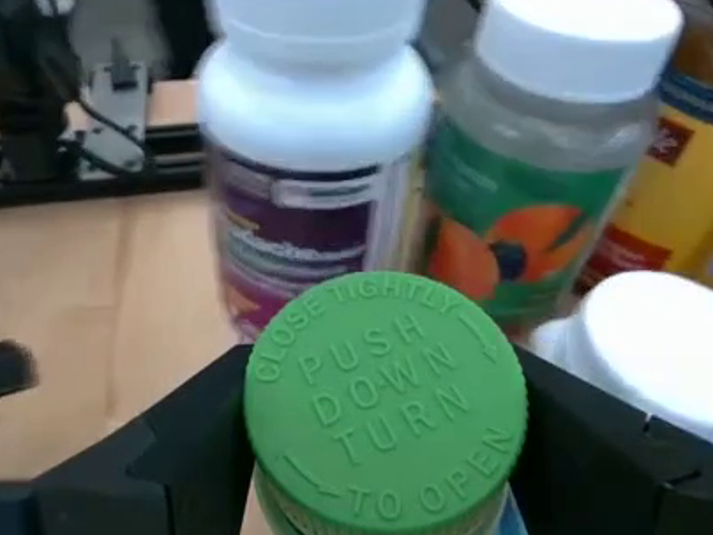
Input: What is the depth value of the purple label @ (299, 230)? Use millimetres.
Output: It's 150 mm away.
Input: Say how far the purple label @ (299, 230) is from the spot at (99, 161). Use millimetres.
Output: Approximately 375 mm.
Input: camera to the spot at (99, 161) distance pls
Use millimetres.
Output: Looks like 459 mm.
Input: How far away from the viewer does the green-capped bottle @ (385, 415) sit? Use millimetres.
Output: It's about 81 mm away.
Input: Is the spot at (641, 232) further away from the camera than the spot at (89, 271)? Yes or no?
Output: No
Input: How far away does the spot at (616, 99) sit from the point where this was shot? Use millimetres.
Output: I'd estimate 151 mm.
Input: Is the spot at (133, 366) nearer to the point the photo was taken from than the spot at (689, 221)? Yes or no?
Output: No
